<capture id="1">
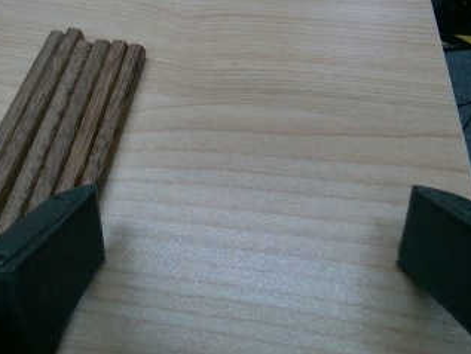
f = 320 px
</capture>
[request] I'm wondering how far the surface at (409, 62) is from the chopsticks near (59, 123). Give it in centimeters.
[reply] 14.1 cm
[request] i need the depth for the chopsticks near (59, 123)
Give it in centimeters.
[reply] 11.2 cm
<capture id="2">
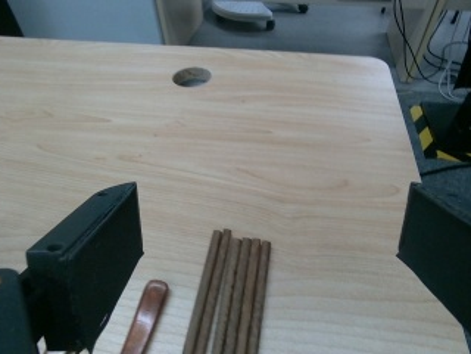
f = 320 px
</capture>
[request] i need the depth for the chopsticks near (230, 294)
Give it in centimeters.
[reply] 20.7 cm
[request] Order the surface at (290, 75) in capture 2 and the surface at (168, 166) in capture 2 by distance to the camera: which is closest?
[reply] the surface at (168, 166) in capture 2
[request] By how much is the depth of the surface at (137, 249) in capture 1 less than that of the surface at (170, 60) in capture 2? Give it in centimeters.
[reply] 34.5 cm
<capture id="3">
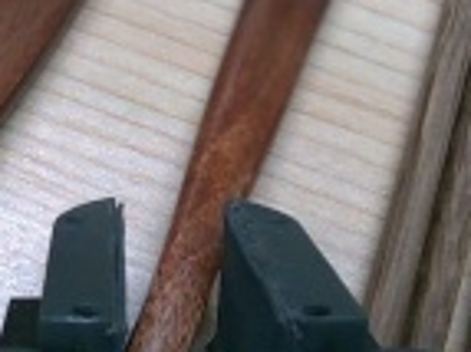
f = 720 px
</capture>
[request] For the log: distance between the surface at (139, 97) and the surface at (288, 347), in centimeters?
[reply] 7.1 cm
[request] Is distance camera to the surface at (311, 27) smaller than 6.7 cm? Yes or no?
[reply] no
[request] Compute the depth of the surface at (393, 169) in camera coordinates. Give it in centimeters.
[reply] 13.4 cm
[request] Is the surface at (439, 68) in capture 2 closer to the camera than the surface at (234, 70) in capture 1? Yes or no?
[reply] no
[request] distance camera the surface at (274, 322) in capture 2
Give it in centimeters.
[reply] 19.9 cm
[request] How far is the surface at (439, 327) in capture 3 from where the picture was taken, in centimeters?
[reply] 11.7 cm
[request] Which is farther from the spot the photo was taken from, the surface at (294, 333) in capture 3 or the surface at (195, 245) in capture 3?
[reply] the surface at (195, 245) in capture 3
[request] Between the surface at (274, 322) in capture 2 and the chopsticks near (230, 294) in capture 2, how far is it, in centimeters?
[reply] 3.2 cm
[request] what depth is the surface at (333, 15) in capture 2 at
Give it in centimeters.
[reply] 201.8 cm
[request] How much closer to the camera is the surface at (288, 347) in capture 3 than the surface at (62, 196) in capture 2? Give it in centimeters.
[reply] 20.6 cm
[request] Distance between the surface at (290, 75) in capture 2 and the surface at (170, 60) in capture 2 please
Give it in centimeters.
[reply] 16.8 cm
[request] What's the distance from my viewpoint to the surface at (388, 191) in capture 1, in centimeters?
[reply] 11.0 cm
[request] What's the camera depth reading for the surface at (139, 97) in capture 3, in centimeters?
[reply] 13.1 cm
